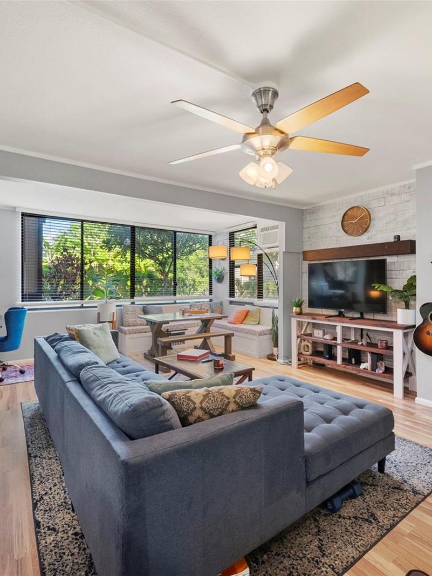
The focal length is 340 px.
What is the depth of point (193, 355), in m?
3.701
